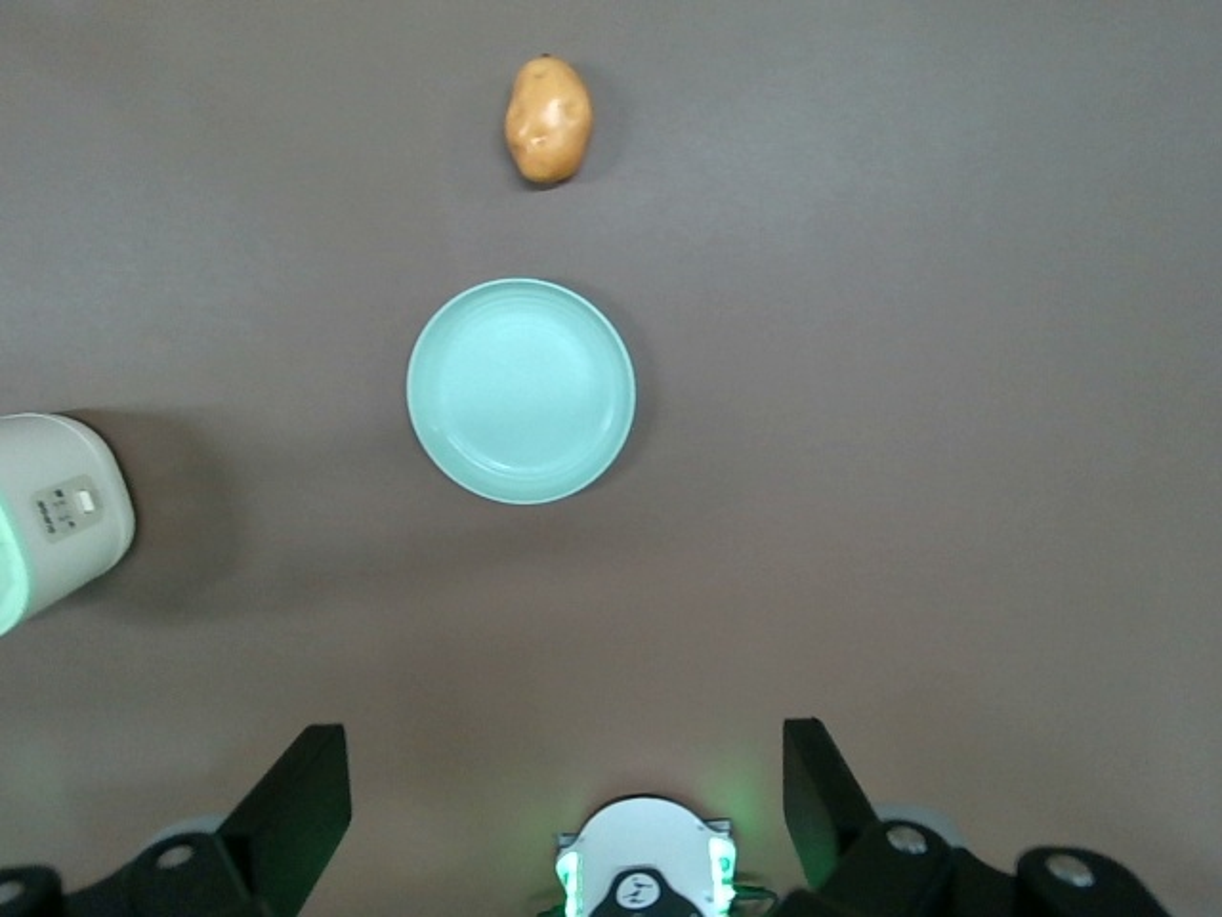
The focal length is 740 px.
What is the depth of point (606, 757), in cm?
75.1
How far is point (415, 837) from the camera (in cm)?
77.8
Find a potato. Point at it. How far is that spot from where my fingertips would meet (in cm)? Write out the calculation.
Where the fingertips would meet: pixel (573, 712), depth: about 15.5 cm
Potato: pixel (548, 115), depth: about 55.6 cm
Ahead = object depth - fingertip depth = 55.6 - 15.5 = 40.1 cm
Right of the fingertips: about -4.4 cm
Down from the fingertips: about -31.5 cm
Straight-line distance = sqrt(ahead^2 + right^2 + down^2) = sqrt(40.1^2 + (-4.4)^2 + (-31.5)^2) = 51.2 cm
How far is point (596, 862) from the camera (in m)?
0.732
